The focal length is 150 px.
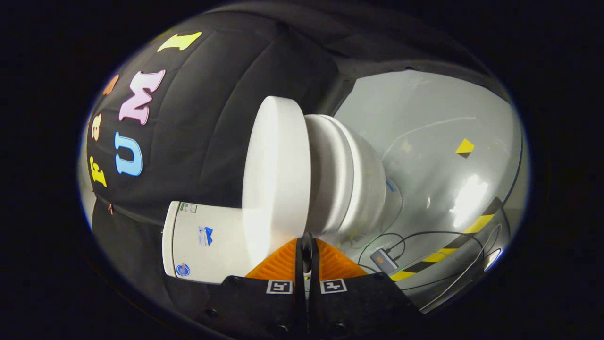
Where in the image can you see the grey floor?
(439, 141)

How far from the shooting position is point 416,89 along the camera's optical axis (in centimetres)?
39.4

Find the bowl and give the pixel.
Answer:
(351,177)

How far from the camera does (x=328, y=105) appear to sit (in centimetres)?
79.3

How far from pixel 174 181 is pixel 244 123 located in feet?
1.961

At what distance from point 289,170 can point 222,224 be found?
403 mm

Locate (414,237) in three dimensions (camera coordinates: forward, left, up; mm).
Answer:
(309, -292, -189)

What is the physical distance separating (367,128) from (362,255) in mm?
557

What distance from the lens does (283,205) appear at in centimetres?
12.1

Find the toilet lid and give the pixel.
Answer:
(276, 174)

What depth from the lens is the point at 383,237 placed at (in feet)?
1.254

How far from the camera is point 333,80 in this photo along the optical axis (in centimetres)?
71.2

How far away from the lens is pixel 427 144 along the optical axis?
0.361 metres

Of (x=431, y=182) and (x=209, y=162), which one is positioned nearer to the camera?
(x=431, y=182)

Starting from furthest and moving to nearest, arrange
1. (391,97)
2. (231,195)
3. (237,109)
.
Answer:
(231,195), (237,109), (391,97)

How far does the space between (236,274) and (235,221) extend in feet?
0.614

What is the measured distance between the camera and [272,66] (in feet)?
1.780

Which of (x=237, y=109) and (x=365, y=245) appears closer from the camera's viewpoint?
(x=365, y=245)

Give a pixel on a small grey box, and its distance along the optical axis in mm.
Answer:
(383, 260), 310 mm

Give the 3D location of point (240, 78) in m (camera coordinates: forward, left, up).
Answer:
(0.527, 0.301, 0.516)

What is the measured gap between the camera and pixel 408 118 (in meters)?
0.431

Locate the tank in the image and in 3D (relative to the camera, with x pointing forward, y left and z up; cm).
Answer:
(207, 241), at (33.4, 27.5, -20.9)
